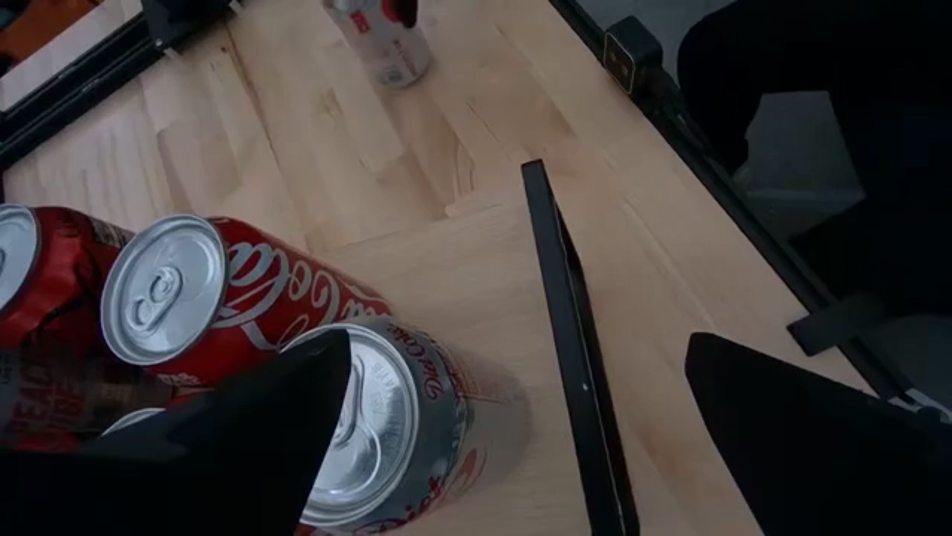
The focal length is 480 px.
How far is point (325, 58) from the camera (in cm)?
55.2
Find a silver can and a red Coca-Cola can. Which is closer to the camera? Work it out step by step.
Silver can: pixel (432, 434), depth ≈ 12.8 cm
Red Coca-Cola can: pixel (61, 246), depth ≈ 19.9 cm
Depths: 12.8 < 19.9
Closer: silver can
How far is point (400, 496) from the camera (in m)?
0.12
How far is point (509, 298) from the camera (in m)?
0.26
